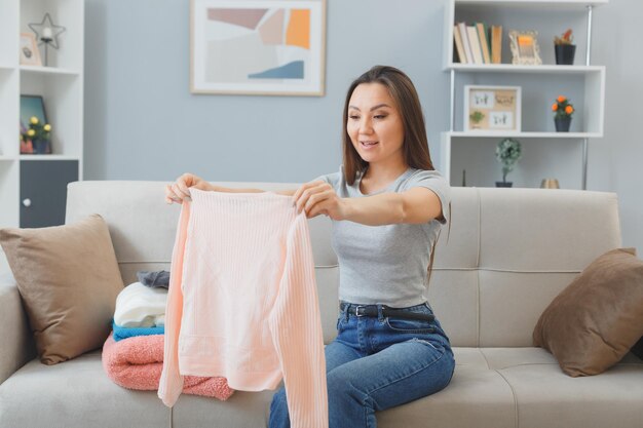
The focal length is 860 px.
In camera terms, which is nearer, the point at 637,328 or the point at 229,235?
the point at 229,235

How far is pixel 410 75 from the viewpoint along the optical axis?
4297 millimetres

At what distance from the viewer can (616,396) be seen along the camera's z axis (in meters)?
2.11

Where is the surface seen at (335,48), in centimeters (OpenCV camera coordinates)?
(7, -83, 430)

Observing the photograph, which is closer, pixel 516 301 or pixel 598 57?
pixel 516 301

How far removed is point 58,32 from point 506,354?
2.76 m

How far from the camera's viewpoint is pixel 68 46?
412cm

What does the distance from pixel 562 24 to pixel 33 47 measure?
256 cm

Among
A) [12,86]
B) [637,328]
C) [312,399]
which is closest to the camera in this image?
[312,399]

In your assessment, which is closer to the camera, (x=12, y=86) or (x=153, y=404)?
(x=153, y=404)

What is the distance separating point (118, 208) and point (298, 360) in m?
1.05

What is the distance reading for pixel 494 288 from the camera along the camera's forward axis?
2586 millimetres

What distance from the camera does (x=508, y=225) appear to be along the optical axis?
261cm

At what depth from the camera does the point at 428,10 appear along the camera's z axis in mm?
4273

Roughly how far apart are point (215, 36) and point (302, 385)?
111 inches

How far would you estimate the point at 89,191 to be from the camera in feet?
8.68

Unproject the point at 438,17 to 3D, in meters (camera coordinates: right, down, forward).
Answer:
(0.58, -0.97, 4.27)

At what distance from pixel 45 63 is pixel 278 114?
116cm

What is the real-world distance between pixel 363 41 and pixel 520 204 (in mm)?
1922

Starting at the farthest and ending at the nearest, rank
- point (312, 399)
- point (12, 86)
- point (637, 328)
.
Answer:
point (12, 86) > point (637, 328) > point (312, 399)

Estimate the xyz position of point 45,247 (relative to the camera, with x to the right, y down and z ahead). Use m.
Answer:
(-0.74, 0.09, 2.32)

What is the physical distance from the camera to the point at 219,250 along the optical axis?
1872 millimetres

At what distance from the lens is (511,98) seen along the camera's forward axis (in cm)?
421
